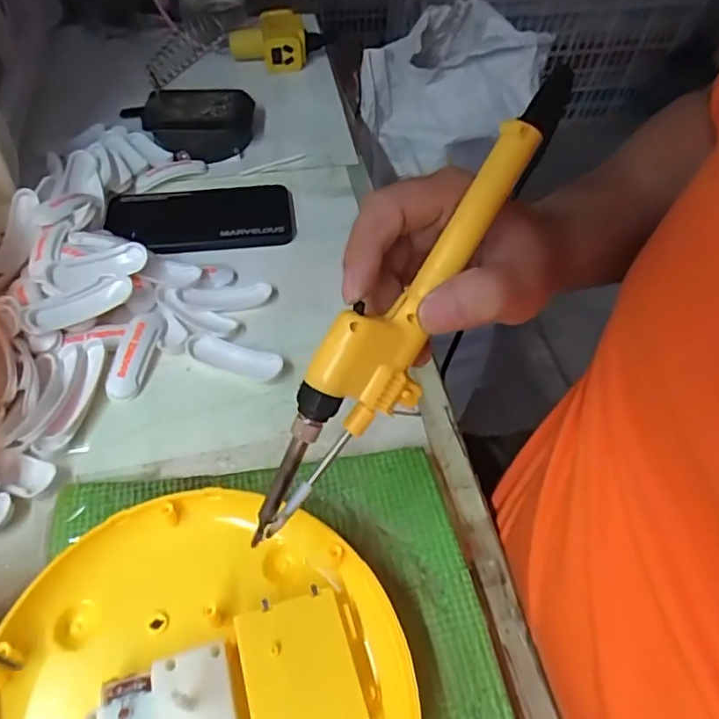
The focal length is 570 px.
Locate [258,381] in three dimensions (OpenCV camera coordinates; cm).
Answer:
(-7.0, 1.4, 38.7)

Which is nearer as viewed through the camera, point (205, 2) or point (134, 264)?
point (134, 264)

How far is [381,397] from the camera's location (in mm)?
245

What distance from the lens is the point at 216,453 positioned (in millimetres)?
360

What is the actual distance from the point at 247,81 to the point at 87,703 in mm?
616

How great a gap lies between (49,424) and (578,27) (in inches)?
74.92

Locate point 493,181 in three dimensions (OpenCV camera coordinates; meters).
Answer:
(0.057, -0.077, 0.244)

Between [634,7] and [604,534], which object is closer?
[604,534]

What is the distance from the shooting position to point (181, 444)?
366mm

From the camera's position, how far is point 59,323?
0.371 m

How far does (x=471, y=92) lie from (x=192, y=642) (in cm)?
71.0

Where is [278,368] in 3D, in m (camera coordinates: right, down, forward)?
(-0.057, 0.005, 0.389)

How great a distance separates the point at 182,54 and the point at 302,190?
0.558 ft

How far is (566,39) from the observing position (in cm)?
171.9

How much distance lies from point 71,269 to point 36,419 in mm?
112

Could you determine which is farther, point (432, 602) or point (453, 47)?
point (453, 47)

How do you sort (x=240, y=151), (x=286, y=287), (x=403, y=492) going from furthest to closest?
(x=240, y=151) > (x=286, y=287) > (x=403, y=492)

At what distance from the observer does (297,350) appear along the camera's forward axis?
408 millimetres

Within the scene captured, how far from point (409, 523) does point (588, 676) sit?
10.5 centimetres

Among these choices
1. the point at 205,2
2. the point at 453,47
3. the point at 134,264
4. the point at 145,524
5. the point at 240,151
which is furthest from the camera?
the point at 453,47

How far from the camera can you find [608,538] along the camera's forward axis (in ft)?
0.852

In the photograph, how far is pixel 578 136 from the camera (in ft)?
6.447

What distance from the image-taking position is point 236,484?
33.6 cm
